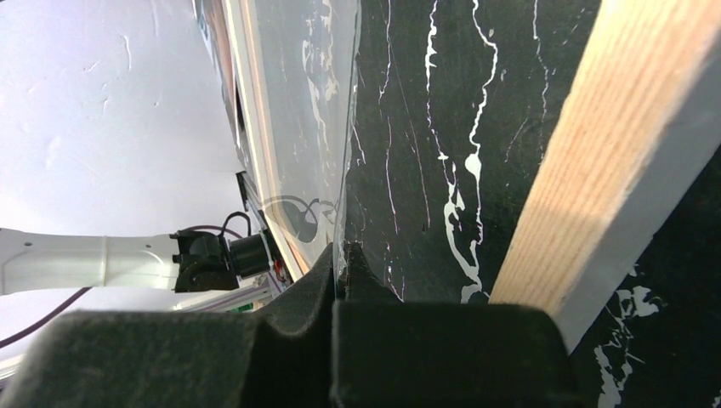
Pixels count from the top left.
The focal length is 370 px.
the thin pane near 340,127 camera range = 7.9 inches
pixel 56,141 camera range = 25.9 inches
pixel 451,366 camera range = 1.2 inches
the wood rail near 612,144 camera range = 2.1 inches
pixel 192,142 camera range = 29.7 inches
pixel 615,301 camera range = 3.2 inches
